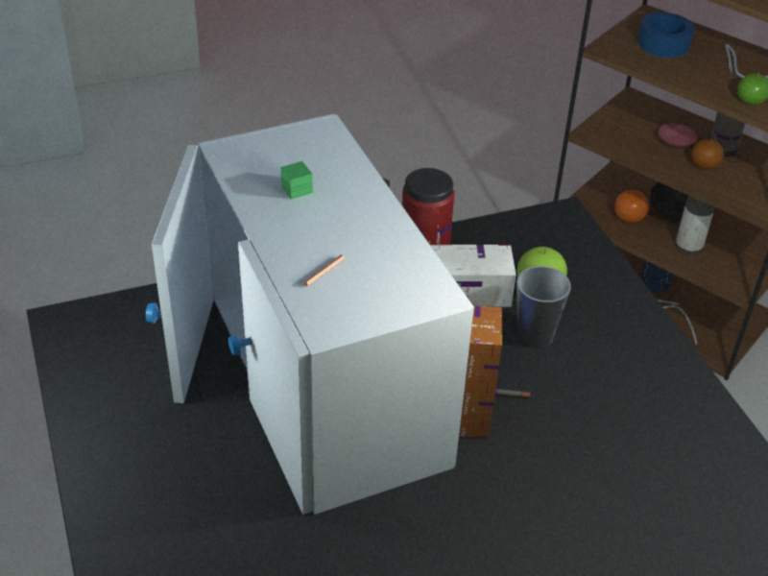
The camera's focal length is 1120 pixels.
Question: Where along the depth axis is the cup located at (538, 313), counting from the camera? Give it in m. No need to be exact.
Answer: I'd estimate 1.6 metres.

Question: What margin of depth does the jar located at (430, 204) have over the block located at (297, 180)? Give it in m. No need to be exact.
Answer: 0.3 metres more distance.

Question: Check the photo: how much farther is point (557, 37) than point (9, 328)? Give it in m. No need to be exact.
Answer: Just about 1.1 metres.

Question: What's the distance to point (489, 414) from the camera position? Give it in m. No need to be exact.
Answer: It's about 1.5 metres away.

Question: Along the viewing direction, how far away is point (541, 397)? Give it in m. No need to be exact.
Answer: Its depth is about 1.6 metres.

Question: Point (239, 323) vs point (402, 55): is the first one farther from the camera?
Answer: No

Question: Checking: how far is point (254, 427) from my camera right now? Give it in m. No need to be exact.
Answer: Roughly 1.6 metres.

